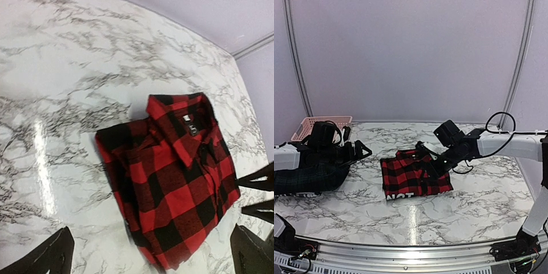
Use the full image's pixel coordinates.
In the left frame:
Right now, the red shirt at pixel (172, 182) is 17.0 cm from the gripper tips.
